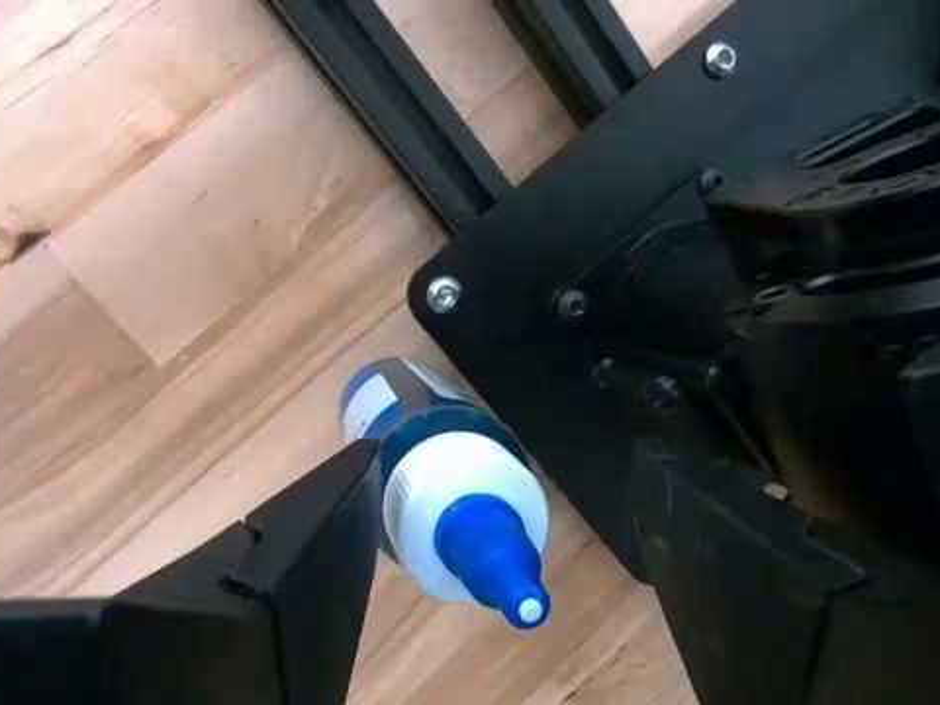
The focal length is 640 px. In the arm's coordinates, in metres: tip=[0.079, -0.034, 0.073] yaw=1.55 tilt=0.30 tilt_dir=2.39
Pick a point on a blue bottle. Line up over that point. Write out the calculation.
Blue bottle: pixel (443, 488)
Going straight down, the gripper lands at: (502, 457)
Error right in the image ≈ -0.011 m
Error up in the image ≈ -0.004 m
Image right, in the arm's axes = (cos(yaw), sin(yaw)) = (cos(1.55), sin(1.55)) = (0.021, 1.000)
Image up, in the arm's axes = (-sin(yaw), cos(yaw)) = (-1.000, 0.021)
Move = error right × image right + error up × image up = -0.011 × (0.021, 1.000) + (-0.004) × (-1.000, 0.021) = (0.004, -0.011) m
Target = tip + move = (0.079, -0.034) + (0.004, -0.011) = (0.083, -0.045) m
Length of the move = √(0.004² + (-0.011)²) = 0.012 m
Lined up already (within 0.02 m)? 0.012 < 0.02, so yes
